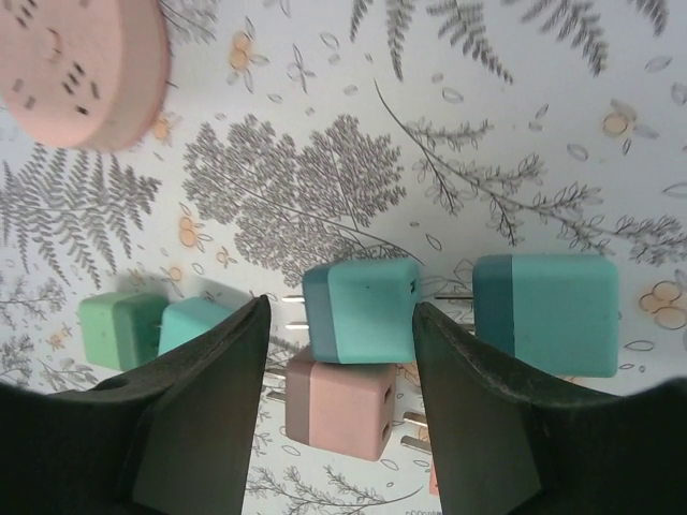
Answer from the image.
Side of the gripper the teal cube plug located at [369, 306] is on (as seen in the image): right
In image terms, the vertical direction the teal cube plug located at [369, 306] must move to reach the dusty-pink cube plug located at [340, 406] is down.
